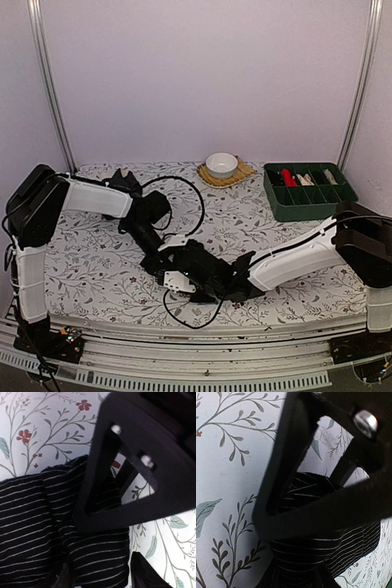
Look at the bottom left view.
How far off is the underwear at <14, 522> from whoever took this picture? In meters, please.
0.085 m.
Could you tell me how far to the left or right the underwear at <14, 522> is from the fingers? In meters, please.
About 0.065 m to the left.
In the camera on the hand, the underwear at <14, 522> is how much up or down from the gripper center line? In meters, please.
That's 0.027 m up, gripper frame.
